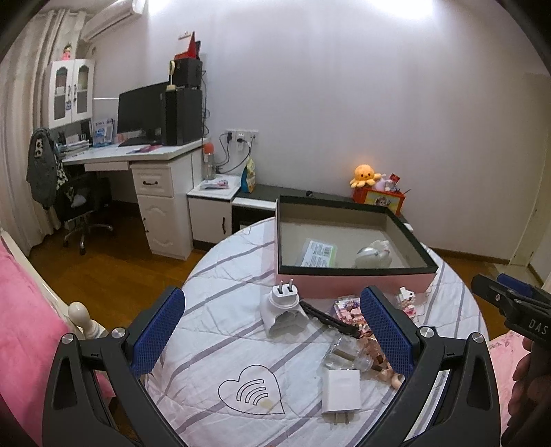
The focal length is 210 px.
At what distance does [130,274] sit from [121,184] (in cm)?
112.1

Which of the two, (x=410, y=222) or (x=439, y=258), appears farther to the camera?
(x=410, y=222)

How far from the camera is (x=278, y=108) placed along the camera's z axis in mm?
1269

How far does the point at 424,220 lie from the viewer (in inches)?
57.73

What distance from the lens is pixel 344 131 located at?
1276mm

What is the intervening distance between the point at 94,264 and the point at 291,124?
1.735 meters

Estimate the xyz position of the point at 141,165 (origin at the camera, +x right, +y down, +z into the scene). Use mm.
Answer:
(-735, -344, 1012)

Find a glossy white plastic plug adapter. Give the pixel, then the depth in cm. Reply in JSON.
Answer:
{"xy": [284, 309], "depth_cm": 23.0}

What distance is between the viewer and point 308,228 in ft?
1.493

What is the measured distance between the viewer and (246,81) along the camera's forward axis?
1194mm

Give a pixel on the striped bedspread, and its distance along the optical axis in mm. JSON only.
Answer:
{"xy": [220, 330], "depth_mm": 232}

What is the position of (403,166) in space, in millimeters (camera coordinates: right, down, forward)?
(987, -441, 1308)

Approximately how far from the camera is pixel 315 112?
1247 millimetres

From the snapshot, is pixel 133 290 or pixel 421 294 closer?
pixel 421 294

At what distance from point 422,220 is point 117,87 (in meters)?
2.973

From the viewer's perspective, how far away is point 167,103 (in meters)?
1.005

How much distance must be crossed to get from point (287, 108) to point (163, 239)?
3.925 feet

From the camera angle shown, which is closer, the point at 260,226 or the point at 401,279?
the point at 401,279

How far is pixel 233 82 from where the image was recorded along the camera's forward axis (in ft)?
3.952
